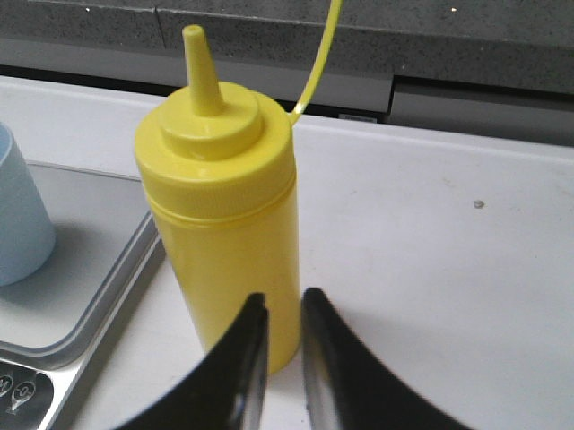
- After turning the printed photo 180 degrees, which side of the cup is the bottle located at column 216, row 159 on, right or left?
- left
- With a dark bar growing down from the image's top, would the cup stay uncovered longer than the bottle located at column 216, row 159?
- yes
- Assuming grippers parked at each side edge of the image and the closer one picks things up, will the right gripper pick up the scale located at column 58, row 313?
- no
- When the bottle located at column 216, row 159 is spotted before the cup during a straight side-to-side glance across the photo, toward which side, left or right, is the glance moving?
- left
- If this were one lens of a stereo pair, which would show the larger disparity between left and right images: the bottle located at column 216, row 159 or the cup?
- the bottle
- In a top-to-bottom list of what's in the photo, would the cup be placed after the bottle located at column 216, row 159?
- yes
